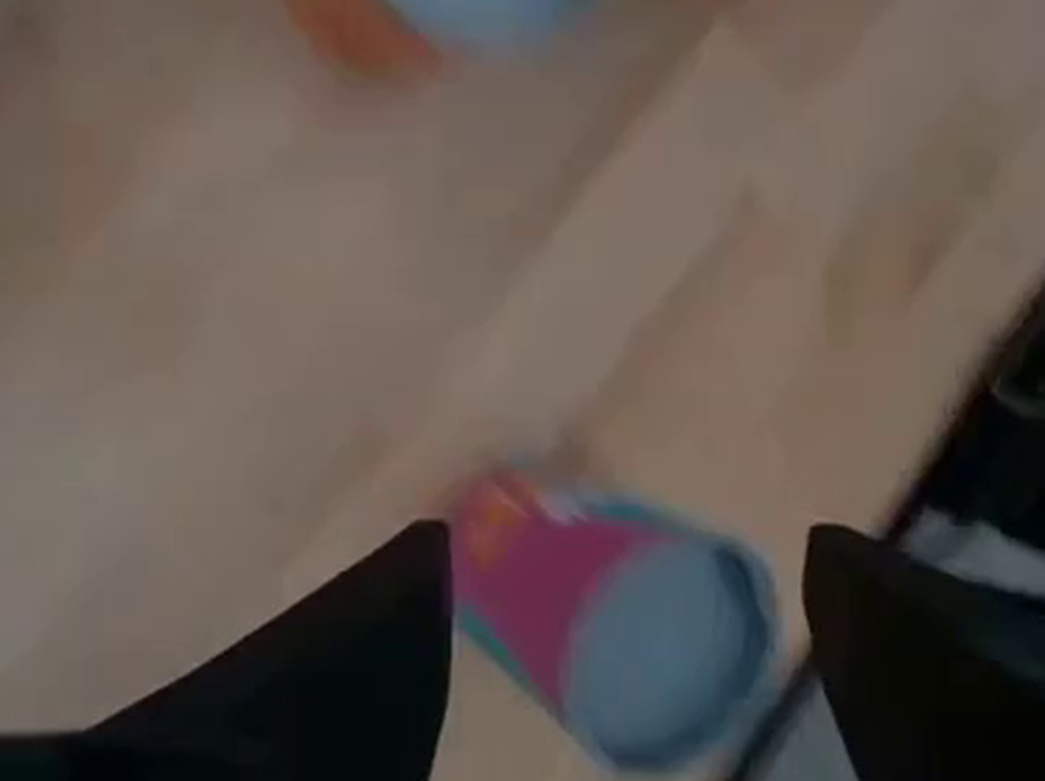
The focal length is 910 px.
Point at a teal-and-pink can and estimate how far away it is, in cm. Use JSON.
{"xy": [617, 603], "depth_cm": 21.2}
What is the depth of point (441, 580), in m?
0.095
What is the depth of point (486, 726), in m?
0.297
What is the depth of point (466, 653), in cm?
28.8
